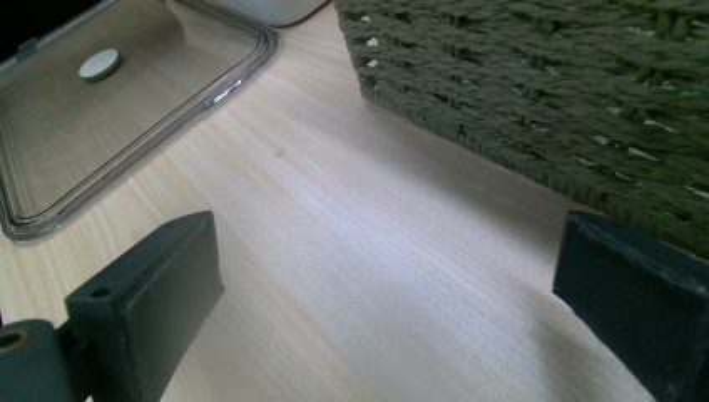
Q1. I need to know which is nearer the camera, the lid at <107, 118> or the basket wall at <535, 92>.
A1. the basket wall

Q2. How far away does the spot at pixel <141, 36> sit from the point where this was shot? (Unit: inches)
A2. 12.6 inches

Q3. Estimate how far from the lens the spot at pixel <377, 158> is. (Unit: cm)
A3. 16.6 centimetres

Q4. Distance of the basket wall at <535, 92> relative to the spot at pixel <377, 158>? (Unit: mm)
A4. 73 millimetres

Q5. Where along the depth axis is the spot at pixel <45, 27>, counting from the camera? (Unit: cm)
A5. 40.3 centimetres

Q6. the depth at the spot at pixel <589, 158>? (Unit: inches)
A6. 4.4 inches

